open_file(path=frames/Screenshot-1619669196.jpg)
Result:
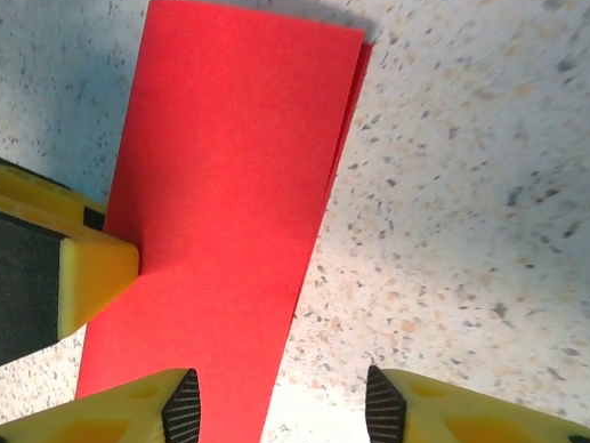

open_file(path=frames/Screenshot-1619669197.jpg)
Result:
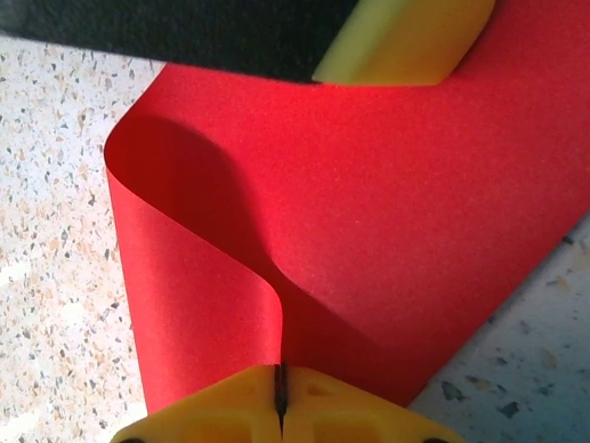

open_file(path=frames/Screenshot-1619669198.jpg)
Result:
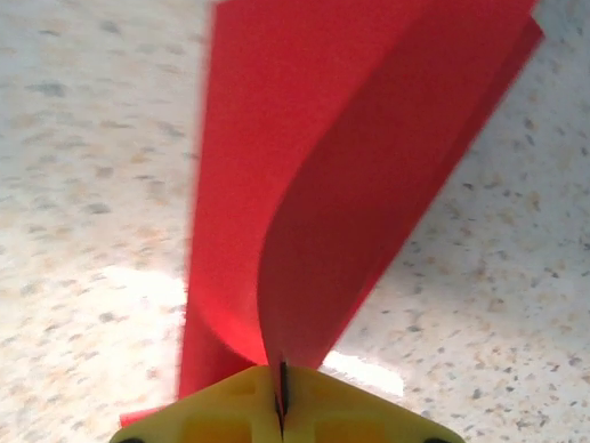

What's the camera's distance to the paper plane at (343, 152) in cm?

about 12.2 cm

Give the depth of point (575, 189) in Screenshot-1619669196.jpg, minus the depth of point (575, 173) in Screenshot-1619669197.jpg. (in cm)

4.5 cm

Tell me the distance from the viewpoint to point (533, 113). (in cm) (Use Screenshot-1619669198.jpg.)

about 11.2 cm

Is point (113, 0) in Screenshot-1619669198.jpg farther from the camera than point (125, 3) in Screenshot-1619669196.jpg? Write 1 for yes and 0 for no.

0

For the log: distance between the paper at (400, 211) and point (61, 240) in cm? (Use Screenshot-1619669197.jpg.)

about 11.0 cm

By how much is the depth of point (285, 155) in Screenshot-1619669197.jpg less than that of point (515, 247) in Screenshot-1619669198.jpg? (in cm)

2.2 cm

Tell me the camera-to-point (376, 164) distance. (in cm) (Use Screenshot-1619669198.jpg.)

about 12.1 cm

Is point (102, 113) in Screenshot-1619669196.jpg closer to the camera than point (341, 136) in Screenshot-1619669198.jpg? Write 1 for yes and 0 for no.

0

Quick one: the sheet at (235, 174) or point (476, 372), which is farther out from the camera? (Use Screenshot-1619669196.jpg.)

the sheet at (235, 174)

